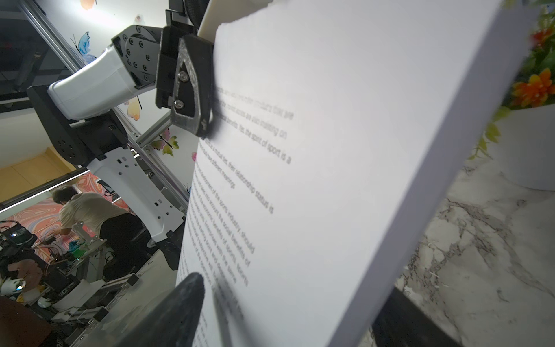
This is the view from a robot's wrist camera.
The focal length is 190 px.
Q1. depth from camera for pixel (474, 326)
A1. ~18 cm

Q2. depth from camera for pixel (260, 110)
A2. ~7 cm

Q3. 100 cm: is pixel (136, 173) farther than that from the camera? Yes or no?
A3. no

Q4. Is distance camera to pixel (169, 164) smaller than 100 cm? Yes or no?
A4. yes

